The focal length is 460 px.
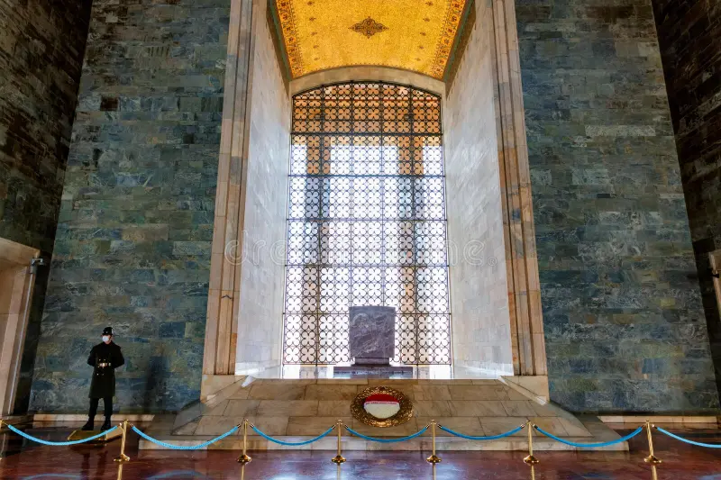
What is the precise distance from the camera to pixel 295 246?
1192 centimetres

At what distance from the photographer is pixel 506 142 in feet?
25.3

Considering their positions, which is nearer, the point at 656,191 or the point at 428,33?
the point at 656,191

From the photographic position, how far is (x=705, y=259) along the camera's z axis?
718cm

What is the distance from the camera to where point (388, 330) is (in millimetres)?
8945

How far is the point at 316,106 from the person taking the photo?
1295cm

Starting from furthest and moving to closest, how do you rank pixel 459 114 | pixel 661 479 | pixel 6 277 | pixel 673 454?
1. pixel 459 114
2. pixel 6 277
3. pixel 673 454
4. pixel 661 479

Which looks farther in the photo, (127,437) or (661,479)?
(127,437)

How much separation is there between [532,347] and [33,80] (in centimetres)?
858

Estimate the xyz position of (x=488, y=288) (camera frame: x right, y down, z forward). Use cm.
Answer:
(231, 88, 832)

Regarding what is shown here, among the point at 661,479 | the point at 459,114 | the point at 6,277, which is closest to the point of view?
the point at 661,479

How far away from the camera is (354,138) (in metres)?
12.7

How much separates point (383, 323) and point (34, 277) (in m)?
5.82

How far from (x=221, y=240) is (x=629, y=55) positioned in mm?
7669

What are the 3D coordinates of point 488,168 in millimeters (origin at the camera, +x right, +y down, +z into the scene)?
(2318, -1285, 8352)

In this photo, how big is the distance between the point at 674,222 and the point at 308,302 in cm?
783

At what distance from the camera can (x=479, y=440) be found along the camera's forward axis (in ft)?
17.7

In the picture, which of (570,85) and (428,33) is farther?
(428,33)

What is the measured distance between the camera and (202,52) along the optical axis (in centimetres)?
801

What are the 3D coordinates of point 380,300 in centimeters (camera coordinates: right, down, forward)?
(51, 151, 1156)

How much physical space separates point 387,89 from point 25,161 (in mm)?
9102

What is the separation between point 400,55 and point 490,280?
7.14 metres

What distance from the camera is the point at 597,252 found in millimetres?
7297
